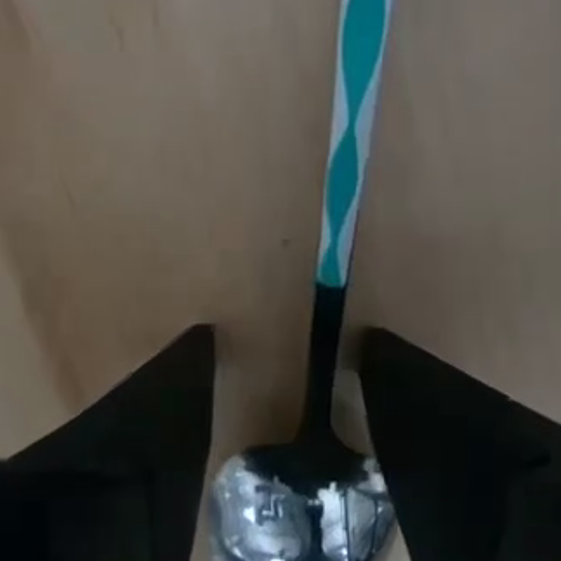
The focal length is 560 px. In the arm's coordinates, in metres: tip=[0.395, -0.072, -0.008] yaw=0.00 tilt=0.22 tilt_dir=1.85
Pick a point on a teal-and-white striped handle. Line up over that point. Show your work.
Teal-and-white striped handle: at (356, 101)
Where the gripper would land: (298, 359)
Offset right in the image ≈ 0.008 m
Offset up in the image ≈ 0.047 m
Image right, in the arm's axes = (cos(yaw), sin(yaw)) = (cos(0.00), sin(0.00)) = (1.000, 0.000)
Image up, in the arm's axes = (-sin(yaw), cos(yaw)) = (0.000, 1.000)
Move = offset right · image right + offset up · image up = 0.008 · (1.000, 0.000) + 0.047 · (0.000, 1.000) = (0.008, 0.047) m
Goal = tip + move = (0.395, -0.072) + (0.008, 0.047) = (0.403, -0.025) m
Distance to move = √(0.008² + 0.047²) = 0.048 m
Already lined up (within 0.02 m)? 0.048 ≥ 0.02, so no
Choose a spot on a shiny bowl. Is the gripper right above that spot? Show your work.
Shiny bowl: at (296, 508)
Where the gripper would land: (298, 359)
Offset right in the image ≈ -0.001 m
Offset up in the image ≈ -0.024 m
Image right, in the arm's axes = (cos(yaw), sin(yaw)) = (cos(0.00), sin(0.00)) = (1.000, 0.000)
Image up, in the arm's axes = (-sin(yaw), cos(yaw)) = (0.000, 1.000)
Move = offset right · image right + offset up · image up = -0.001 · (1.000, 0.000) + (-0.024) · (0.000, 1.000) = (-0.001, -0.024) m
Goal = tip + move = (0.395, -0.072) + (-0.001, -0.024) = (0.394, -0.096) m
Distance to move = √((-0.001)² + (-0.024)²) = 0.024 m
Lined up (within 0.02 m)? 0.024 ≥ 0.02, so no
